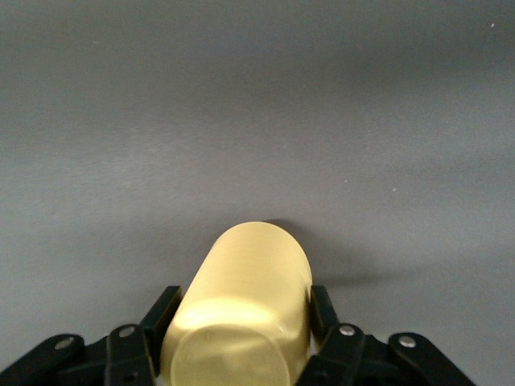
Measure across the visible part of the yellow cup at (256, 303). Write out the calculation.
Real size ≈ 5.5 cm
Endpoints: (181, 303), (307, 303)
Apparent size = 307 − 181 = 126 px
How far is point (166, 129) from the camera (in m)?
0.21
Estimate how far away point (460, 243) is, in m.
0.20
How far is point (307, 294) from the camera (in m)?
0.15
